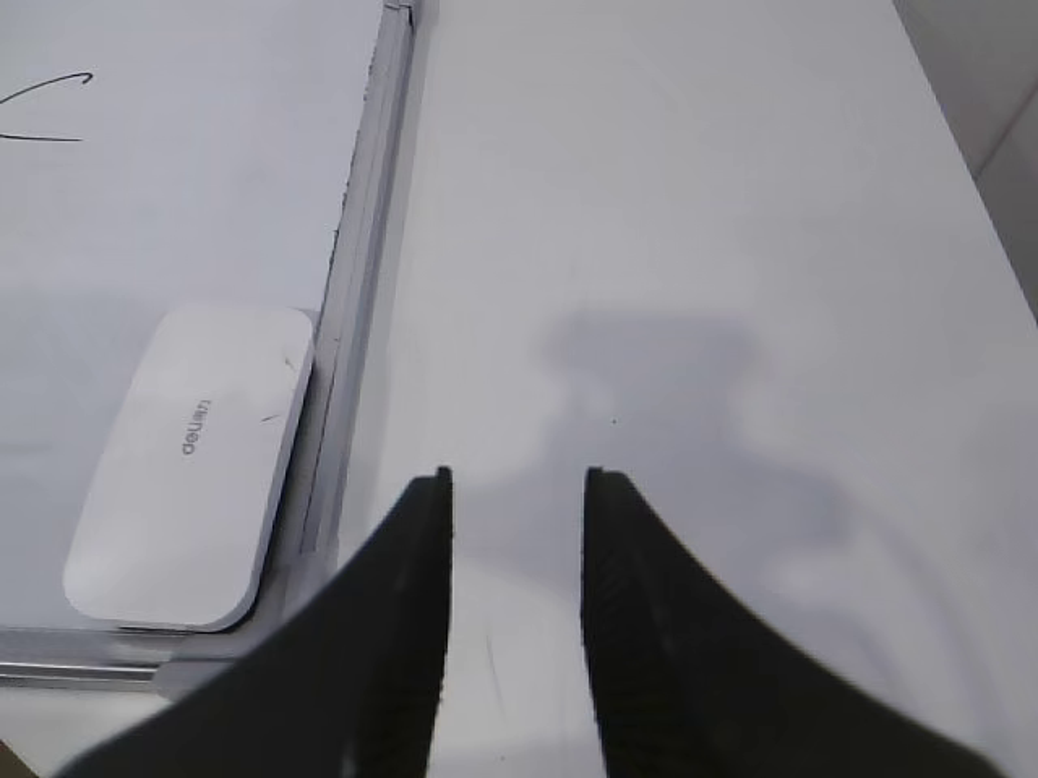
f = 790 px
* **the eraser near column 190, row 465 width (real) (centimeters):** 6.5
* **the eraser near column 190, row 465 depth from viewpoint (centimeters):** 28.9
